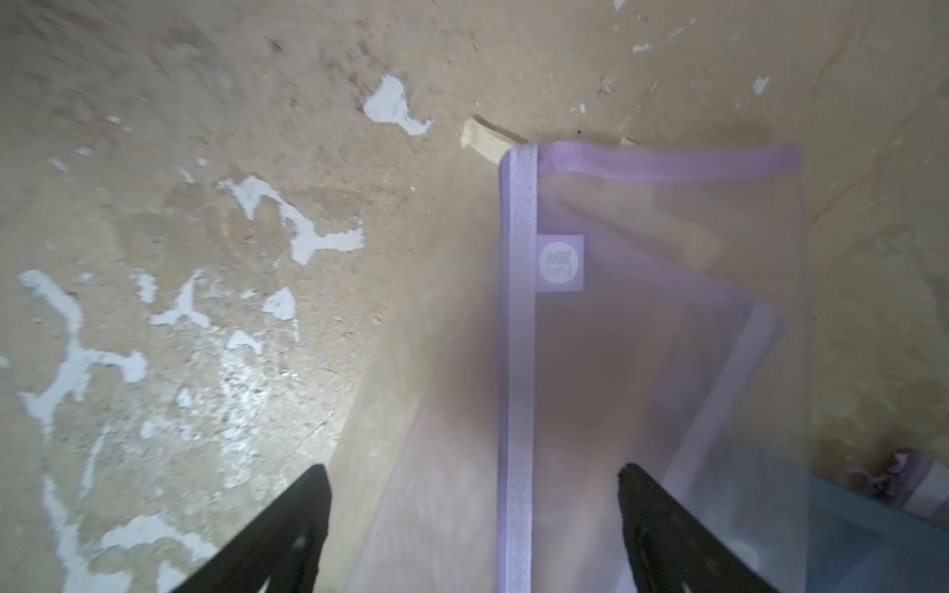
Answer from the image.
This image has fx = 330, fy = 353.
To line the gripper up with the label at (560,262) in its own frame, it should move 4 centimetres right and 3 centimetres up.
